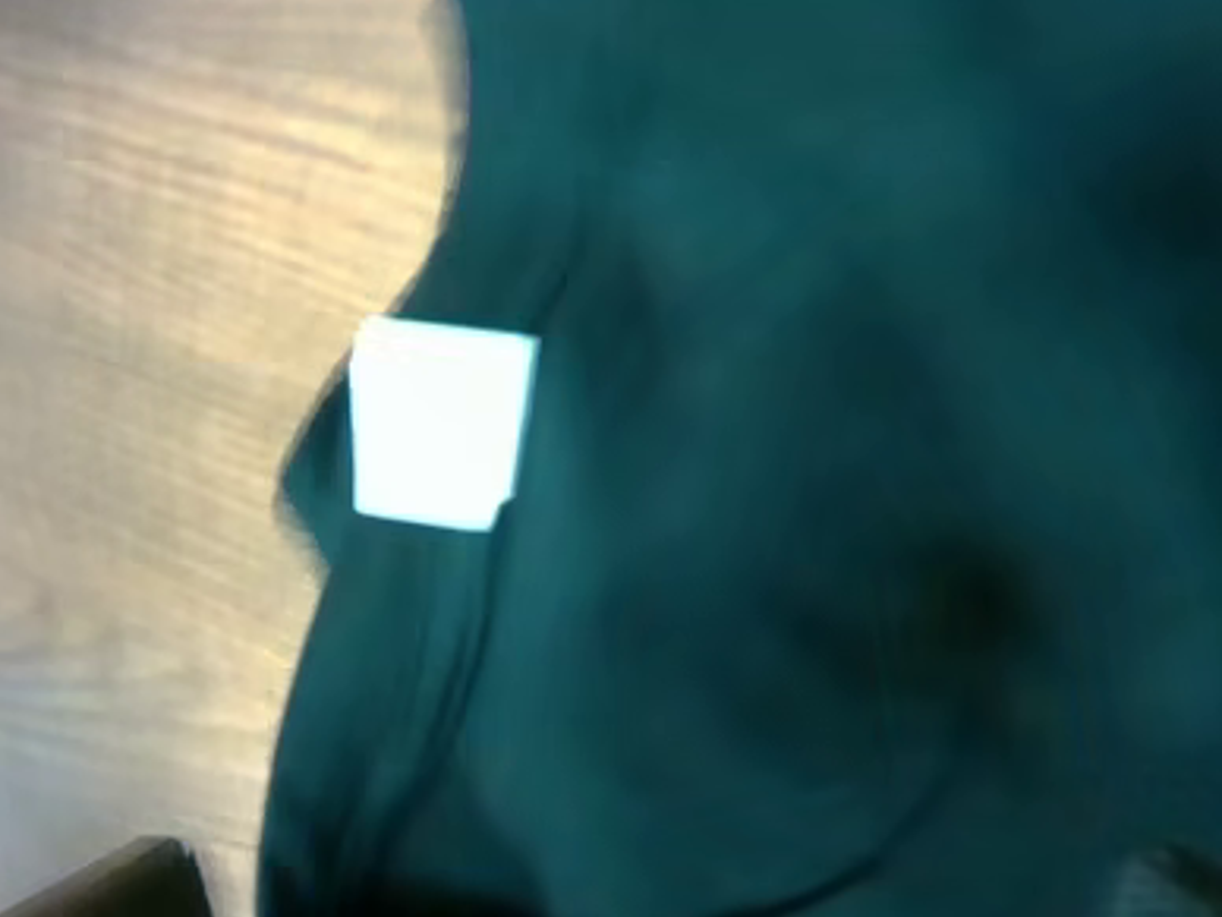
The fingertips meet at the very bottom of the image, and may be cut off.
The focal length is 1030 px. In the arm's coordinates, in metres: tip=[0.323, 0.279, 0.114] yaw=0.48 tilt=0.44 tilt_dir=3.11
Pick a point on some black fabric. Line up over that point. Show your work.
Black fabric: at (1091, 291)
Where the gripper would land: (873, 600)
Offset right in the image ≈ 0.032 m
Offset up in the image ≈ 0.055 m
Image right, in the arm's axes = (cos(yaw), sin(yaw)) = (cos(0.48), sin(0.48)) = (0.887, 0.462)
Image up, in the arm's axes = (-sin(yaw), cos(yaw)) = (-0.462, 0.887)
Move = offset right × image right + offset up × image up = 0.032 × (0.887, 0.462) + 0.055 × (-0.462, 0.887) = (0.003, 0.064) m
Target = tip + move = (0.323, 0.279) + (0.003, 0.064) = (0.326, 0.343) m
Distance to move = √(0.003² + 0.064²) = 0.064 m
Lined up to begin with (within 0.02 m)? 0.064 ≥ 0.02, so no
